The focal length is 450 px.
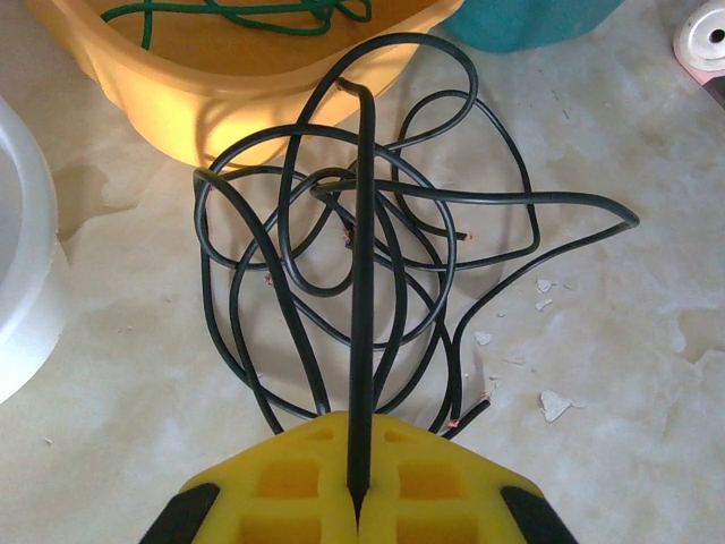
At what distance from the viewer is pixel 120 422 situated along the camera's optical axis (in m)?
0.15

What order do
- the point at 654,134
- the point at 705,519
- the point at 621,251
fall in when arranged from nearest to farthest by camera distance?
the point at 705,519
the point at 621,251
the point at 654,134

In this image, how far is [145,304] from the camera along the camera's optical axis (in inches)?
6.35

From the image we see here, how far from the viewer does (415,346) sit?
186mm

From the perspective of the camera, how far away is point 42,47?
0.606 feet

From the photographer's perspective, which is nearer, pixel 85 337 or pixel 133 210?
pixel 85 337

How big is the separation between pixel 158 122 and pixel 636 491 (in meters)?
0.24

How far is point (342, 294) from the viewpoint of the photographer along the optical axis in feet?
0.61

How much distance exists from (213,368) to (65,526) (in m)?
0.06

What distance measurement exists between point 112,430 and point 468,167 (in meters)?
0.19

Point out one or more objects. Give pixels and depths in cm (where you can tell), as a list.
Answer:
- black cables (363, 341)
- orange tub (204, 102): 13.5 cm

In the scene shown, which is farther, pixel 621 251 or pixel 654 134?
pixel 654 134

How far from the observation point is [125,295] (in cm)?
16.0

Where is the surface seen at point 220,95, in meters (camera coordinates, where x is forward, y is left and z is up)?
(0.133, 0.040, 0.054)

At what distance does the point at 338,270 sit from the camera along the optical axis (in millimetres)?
188

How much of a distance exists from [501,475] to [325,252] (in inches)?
5.26

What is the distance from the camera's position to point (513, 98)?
0.852 ft

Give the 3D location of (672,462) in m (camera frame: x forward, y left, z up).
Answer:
(0.202, -0.146, -0.086)
